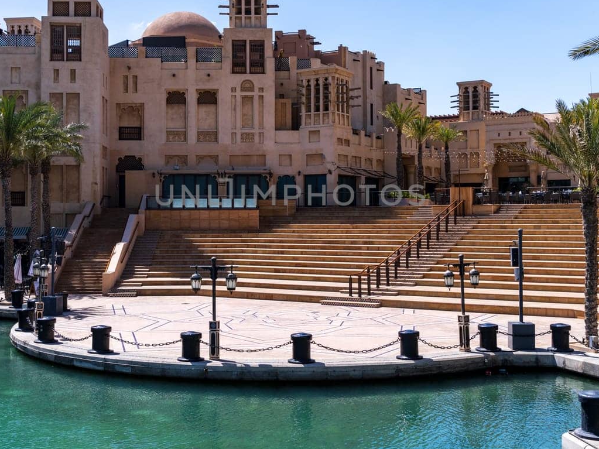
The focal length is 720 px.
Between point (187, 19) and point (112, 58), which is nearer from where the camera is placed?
point (112, 58)

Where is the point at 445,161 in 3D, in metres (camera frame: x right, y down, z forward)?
(10.33, -4.46, 50.80)

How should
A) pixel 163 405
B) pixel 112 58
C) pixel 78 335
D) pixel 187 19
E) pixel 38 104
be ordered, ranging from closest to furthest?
pixel 163 405, pixel 78 335, pixel 38 104, pixel 112 58, pixel 187 19

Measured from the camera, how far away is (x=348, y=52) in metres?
49.6

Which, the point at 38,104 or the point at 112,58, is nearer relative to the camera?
the point at 38,104

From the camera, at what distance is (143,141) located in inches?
1765

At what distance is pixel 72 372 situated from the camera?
56.9 ft

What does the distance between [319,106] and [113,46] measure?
547 inches

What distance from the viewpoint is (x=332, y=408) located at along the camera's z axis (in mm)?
14238

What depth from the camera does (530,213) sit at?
30656 mm

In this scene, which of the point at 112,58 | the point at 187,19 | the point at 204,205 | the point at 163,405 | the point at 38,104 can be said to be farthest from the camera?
the point at 187,19

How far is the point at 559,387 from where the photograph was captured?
50.7 ft

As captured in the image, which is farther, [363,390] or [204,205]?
[204,205]

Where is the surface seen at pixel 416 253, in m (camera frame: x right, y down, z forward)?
(4.78, 1.18, 29.46)

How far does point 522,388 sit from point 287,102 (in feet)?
112

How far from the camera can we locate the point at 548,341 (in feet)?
60.4

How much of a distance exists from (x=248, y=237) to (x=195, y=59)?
49.3 feet

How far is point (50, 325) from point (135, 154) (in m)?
27.0

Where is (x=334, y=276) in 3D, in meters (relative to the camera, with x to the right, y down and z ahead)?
(1.41, 2.13, 29.54)

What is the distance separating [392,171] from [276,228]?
54.3 ft

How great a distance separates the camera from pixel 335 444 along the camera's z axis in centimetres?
1225

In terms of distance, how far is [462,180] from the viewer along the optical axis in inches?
2245

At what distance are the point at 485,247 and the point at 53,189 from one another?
82.9 feet
